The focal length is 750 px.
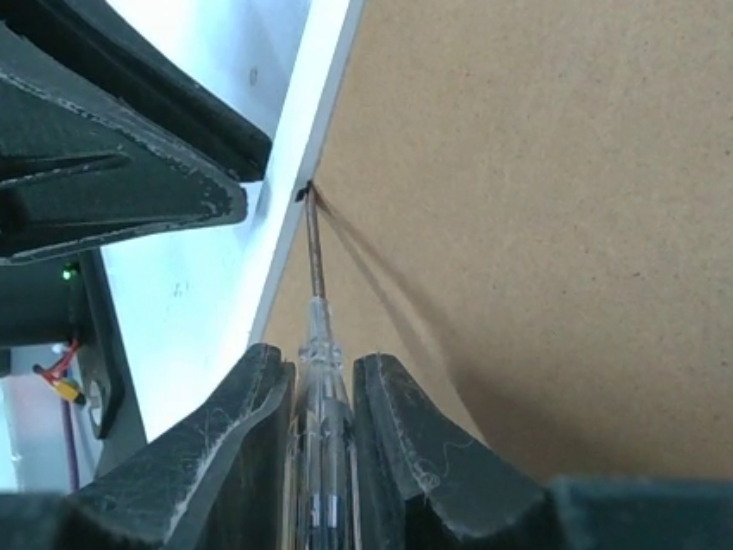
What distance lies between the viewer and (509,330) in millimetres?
141

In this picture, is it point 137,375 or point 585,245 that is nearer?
point 585,245

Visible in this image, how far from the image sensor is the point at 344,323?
0.627 feet

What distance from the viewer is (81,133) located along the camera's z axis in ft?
0.67

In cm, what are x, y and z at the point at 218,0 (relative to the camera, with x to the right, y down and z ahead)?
(-6.1, -11.2, 30.3)

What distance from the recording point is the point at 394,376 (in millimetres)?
124

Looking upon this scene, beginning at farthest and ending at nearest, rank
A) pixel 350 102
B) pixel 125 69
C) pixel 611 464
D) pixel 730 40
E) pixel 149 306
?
pixel 149 306 > pixel 125 69 > pixel 350 102 > pixel 611 464 > pixel 730 40

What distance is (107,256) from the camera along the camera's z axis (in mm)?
480

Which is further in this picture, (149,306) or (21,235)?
(149,306)

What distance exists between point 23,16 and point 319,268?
0.383ft

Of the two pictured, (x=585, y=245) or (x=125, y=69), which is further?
(x=125, y=69)

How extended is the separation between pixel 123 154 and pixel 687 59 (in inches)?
5.89

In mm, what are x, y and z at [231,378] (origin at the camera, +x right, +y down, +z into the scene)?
(-22, 17, 122)

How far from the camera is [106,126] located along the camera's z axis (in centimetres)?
20.1

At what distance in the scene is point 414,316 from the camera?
0.17m

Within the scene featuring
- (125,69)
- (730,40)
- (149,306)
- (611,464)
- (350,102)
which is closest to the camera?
(730,40)

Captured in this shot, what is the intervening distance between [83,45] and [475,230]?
0.14 meters

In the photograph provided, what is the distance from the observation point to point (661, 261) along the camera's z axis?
0.11m

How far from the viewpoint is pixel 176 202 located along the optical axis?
0.21 meters

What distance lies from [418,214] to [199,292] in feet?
0.65

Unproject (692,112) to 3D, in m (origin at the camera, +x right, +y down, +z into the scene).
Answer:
(0.046, -0.023, 0.107)

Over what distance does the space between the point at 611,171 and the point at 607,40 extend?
0.067 feet

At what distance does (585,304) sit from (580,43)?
0.04 m
